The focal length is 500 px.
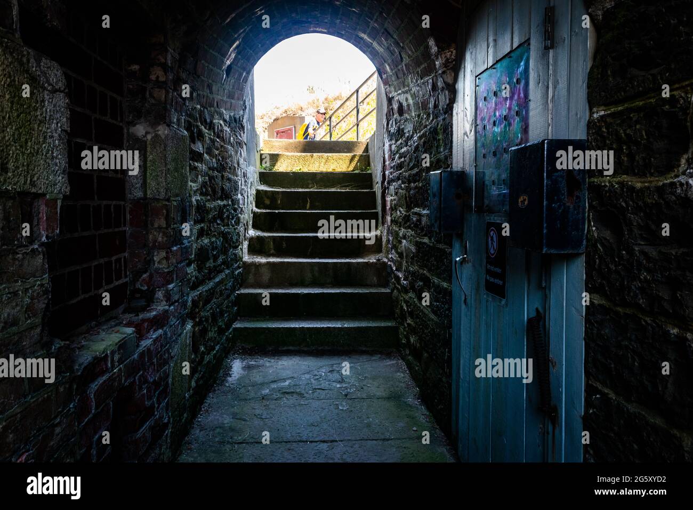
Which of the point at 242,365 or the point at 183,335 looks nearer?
the point at 183,335

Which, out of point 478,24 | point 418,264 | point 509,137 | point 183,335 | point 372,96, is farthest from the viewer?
point 372,96

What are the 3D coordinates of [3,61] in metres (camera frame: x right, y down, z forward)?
(-0.86, -0.48, 1.24)

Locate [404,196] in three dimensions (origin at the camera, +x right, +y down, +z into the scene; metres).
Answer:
(0.49, -0.49, 4.13)

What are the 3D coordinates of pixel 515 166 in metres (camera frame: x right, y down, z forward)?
(0.56, -0.29, 1.65)

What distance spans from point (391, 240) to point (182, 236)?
8.09ft

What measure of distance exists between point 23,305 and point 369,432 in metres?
2.25

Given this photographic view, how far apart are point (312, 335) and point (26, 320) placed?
3.27m

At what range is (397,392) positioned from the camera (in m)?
3.68

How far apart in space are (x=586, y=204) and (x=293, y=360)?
3.29m

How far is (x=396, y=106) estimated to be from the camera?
14.2 feet

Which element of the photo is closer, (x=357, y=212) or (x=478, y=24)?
(x=478, y=24)

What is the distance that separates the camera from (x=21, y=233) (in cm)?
133

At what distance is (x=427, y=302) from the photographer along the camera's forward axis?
3.42 metres

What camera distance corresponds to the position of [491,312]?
7.27 ft

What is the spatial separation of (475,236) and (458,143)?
594mm

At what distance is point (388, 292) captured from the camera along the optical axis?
489 cm

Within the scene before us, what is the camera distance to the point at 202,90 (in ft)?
11.0

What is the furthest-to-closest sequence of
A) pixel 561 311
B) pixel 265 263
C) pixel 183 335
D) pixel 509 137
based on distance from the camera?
1. pixel 265 263
2. pixel 183 335
3. pixel 509 137
4. pixel 561 311

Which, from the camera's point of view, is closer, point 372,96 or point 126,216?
point 126,216

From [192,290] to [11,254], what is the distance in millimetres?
1895

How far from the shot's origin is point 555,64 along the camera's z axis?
63.4 inches

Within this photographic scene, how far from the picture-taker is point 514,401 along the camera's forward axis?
1.96 m
